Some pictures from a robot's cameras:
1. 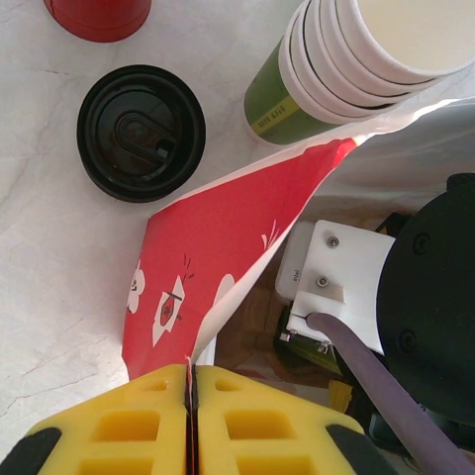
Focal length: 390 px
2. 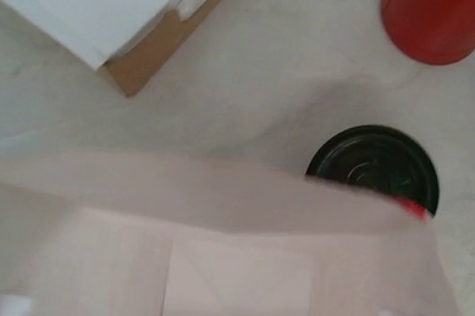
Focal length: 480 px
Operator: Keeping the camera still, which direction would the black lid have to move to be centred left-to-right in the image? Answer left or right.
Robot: Left.
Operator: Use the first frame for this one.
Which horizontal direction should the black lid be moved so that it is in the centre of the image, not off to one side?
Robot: Right.
